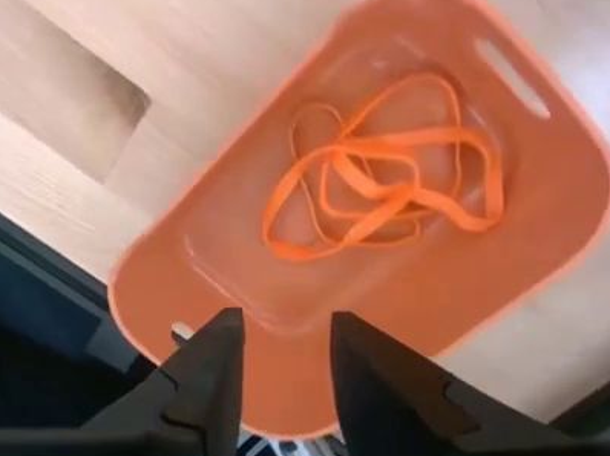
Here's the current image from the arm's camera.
To be in line with the orange basket near <549, 147>, the fingertips should slide 0.09 m to the right.
